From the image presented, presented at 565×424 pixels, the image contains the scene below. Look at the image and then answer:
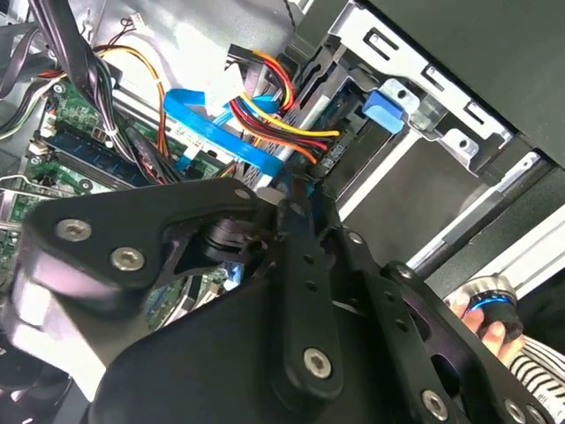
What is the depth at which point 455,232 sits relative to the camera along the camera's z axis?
6.23 inches

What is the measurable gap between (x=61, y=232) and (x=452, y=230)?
152 millimetres

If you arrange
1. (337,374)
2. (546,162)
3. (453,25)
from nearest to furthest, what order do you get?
1. (337,374)
2. (453,25)
3. (546,162)

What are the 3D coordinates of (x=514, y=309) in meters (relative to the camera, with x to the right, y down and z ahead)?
(0.261, 0.111, 0.388)

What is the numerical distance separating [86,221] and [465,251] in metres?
0.151

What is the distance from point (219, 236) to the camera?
0.106 metres

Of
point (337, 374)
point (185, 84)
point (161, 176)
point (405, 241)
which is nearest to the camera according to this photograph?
point (337, 374)

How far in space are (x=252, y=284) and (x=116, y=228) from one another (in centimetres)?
3.3

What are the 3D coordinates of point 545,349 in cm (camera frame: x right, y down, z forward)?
(49.5, 26.0, 64.8)

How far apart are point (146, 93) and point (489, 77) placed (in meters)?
0.247

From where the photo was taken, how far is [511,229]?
15.1 centimetres

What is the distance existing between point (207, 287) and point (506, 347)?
343mm

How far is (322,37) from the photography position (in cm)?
11.5

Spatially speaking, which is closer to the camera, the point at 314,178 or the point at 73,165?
the point at 314,178

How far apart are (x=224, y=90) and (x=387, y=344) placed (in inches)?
4.71

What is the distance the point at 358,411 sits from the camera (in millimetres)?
65

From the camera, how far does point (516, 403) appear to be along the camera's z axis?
0.079 metres

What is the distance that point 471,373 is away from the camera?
0.289ft

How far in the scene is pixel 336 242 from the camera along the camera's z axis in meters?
0.123

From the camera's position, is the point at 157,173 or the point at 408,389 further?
the point at 157,173

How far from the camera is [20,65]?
193 millimetres

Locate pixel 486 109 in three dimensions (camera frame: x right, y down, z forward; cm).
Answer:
(7.6, -3.7, 12.8)

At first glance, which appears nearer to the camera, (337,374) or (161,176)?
(337,374)
